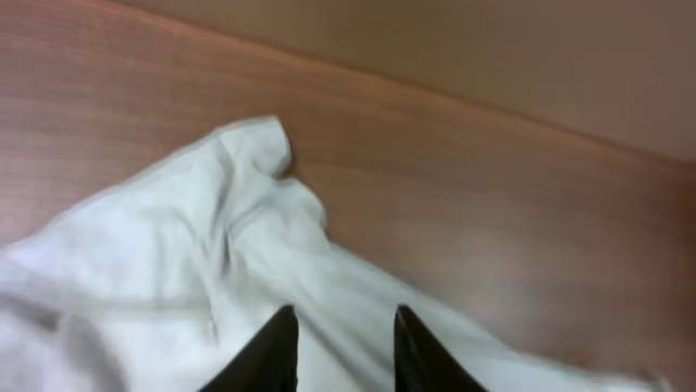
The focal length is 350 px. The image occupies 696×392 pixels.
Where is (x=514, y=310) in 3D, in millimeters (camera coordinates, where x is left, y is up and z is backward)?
(-168, -115, -356)

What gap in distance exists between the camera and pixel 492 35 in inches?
11.11

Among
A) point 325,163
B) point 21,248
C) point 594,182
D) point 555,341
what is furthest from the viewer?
point 594,182

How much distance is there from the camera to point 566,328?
0.377 meters

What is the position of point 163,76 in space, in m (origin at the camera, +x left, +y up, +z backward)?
(0.144, 0.093, -0.273)

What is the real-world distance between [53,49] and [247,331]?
0.804 feet

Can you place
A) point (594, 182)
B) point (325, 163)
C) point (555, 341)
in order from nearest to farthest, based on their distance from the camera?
point (325, 163), point (555, 341), point (594, 182)

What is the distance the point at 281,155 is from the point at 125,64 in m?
0.133

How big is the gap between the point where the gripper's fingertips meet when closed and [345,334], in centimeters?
20.6

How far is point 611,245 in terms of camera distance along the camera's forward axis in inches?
16.98

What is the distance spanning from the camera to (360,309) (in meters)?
0.295

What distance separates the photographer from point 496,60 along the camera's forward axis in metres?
0.316

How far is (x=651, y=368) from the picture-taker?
0.415m

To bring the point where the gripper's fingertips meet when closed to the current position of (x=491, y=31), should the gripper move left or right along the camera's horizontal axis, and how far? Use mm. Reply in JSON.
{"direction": "right", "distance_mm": 113}

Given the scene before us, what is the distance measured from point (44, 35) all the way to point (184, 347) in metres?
0.242

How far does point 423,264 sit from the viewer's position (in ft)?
1.071

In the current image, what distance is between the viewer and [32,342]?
21.4 centimetres

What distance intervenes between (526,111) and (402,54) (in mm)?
185

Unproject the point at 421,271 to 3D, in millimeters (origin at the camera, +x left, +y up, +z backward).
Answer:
(-66, -68, -324)

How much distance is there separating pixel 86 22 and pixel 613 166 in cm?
59.1

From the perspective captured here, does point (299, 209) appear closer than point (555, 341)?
Yes

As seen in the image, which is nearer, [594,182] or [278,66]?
[278,66]

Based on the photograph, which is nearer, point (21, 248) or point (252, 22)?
point (21, 248)

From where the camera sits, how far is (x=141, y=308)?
9.37 inches

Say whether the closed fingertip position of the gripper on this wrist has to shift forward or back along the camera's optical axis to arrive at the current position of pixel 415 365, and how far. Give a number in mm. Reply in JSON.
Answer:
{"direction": "back", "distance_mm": 29}

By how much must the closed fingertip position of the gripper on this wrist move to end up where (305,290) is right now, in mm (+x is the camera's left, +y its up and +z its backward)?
(34, -41, -186)

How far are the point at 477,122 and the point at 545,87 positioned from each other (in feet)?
0.236
